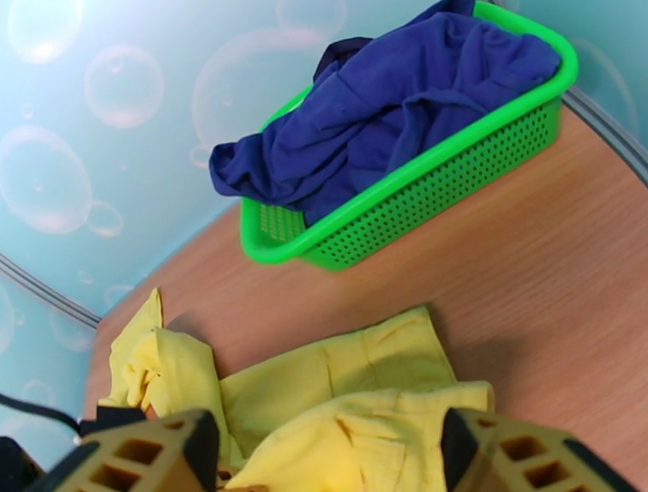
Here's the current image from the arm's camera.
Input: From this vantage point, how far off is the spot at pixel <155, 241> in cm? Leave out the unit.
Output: 71.7
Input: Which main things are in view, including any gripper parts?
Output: Green basket, blue cloth, yellow cloth, gripper fingers, black cable, bubble-patterned backdrop, metal rails
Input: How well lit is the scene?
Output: The scene is brightly lit, with the upper left looking especially bright.
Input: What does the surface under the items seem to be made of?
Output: Wood or wood-look laminate
